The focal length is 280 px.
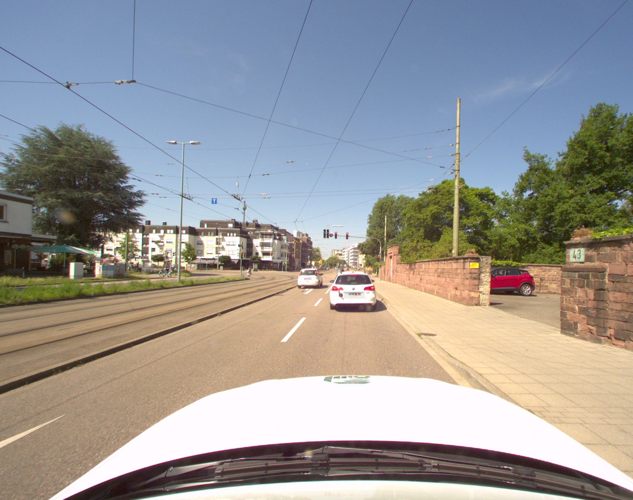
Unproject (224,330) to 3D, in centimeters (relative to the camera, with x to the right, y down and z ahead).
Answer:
(-232, 206, 744)

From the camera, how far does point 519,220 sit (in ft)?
96.9

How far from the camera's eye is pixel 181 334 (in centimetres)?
700

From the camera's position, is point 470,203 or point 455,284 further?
point 470,203

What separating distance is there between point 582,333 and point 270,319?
783 centimetres

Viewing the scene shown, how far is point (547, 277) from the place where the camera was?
634 centimetres

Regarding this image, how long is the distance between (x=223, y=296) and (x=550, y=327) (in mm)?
13680

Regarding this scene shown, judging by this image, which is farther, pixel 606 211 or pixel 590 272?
pixel 606 211

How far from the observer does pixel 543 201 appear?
24407 mm

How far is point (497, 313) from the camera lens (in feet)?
29.1

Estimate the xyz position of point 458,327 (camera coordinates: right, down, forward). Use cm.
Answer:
(362, 195, 677)

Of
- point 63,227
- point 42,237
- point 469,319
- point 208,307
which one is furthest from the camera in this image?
point 63,227

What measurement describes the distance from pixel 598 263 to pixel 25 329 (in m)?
12.6

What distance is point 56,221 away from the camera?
37.7 metres

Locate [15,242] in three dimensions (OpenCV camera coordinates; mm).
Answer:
(-28283, -517, 29936)

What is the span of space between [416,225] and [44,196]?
4582cm

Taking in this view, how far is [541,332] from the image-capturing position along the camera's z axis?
5968 mm

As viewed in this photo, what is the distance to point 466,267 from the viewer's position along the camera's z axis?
429 inches

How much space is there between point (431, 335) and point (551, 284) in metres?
3.21

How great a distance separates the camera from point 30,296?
11287 millimetres

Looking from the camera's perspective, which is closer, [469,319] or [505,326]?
[505,326]

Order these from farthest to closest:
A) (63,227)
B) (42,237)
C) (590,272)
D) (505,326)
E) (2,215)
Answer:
1. (63,227)
2. (42,237)
3. (2,215)
4. (505,326)
5. (590,272)

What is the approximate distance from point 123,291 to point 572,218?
33089 mm
